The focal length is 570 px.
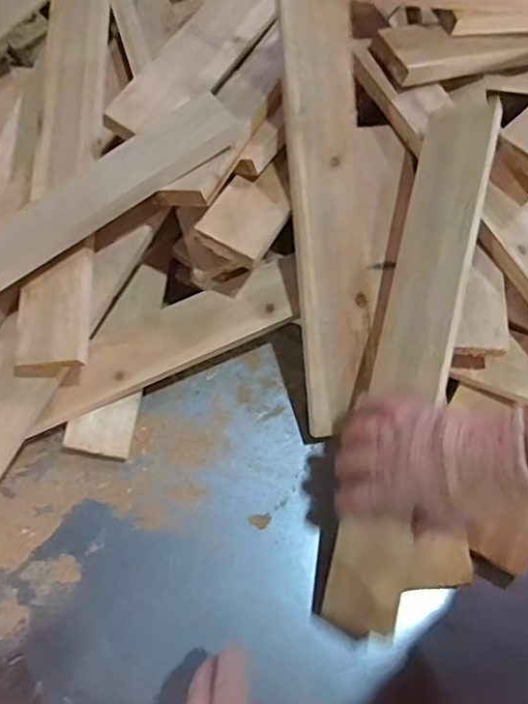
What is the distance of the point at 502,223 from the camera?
60.7cm

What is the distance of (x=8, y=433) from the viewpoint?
0.563 m

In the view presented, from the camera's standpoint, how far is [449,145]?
59.8 cm

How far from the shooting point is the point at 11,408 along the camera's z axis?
0.564m

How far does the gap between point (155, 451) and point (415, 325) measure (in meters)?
0.308

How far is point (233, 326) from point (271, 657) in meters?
0.344

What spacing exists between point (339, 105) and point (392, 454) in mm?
355

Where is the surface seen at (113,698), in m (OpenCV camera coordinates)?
(-0.143, 0.330, 0.511)

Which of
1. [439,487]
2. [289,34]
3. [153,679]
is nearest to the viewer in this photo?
[439,487]

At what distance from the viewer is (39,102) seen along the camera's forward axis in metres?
0.673

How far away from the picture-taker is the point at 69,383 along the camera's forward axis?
1.968 feet

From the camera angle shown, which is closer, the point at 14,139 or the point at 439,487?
the point at 439,487

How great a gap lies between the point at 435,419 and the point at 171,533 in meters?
0.298

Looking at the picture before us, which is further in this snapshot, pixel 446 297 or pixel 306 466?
pixel 306 466

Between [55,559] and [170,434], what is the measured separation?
177 mm

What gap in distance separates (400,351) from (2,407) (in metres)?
0.402

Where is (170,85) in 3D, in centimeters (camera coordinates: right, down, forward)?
(-10.3, -29.0, 63.9)

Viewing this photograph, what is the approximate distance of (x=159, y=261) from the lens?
682 mm

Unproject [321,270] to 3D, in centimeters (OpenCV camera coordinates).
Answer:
(5.9, -8.4, 59.7)

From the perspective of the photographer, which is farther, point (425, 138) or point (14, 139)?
point (14, 139)

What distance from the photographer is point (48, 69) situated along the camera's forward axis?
68.2 cm

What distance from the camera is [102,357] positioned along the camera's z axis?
0.599 m

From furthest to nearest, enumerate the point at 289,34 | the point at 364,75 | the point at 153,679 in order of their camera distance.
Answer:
the point at 364,75 > the point at 289,34 > the point at 153,679
